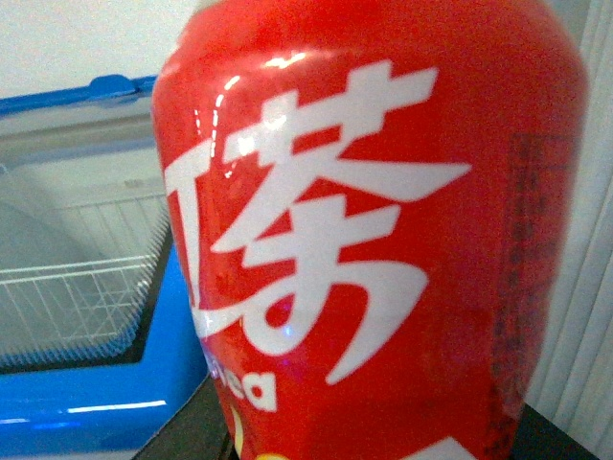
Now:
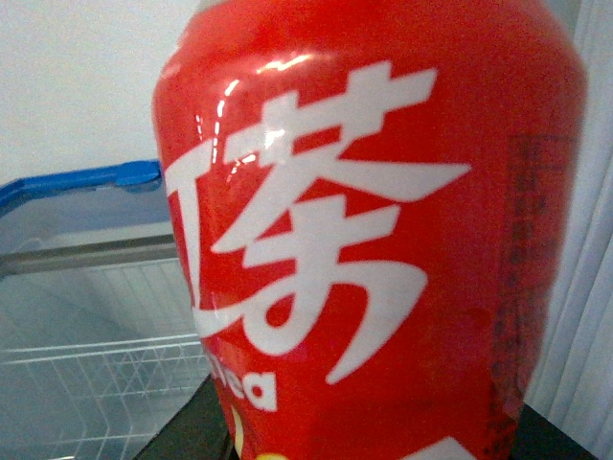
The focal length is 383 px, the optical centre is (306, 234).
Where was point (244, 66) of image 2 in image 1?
[243, 64]
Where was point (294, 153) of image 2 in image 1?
[294, 153]
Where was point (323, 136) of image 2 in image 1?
[323, 136]
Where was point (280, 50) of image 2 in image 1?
[279, 47]
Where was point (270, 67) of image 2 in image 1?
[270, 65]
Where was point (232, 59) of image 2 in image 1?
[234, 58]
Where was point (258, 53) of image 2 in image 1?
[257, 50]
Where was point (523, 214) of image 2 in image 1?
on the gripper
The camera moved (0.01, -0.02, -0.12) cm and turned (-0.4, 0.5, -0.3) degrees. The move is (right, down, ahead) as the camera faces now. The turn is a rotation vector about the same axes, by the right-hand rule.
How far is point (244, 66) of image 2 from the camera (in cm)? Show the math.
Same point in image 1: (243, 64)
Lens distortion: small
With the camera's turn undone = (243, 64) rotated by (0.4, -0.5, 0.3) degrees = (240, 60)
Disparity in y = 60 - 66 = -6 px, too small to triangulate
Estimated depth ~ 5.4 cm
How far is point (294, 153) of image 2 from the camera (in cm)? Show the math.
Same point in image 1: (294, 153)
Lens distortion: small
With the camera's turn undone = (294, 153) rotated by (0.4, -0.5, 0.3) degrees = (291, 150)
Disparity in x = 291 - 294 = -3 px, too small to triangulate
Estimated depth ~ 5.4 cm
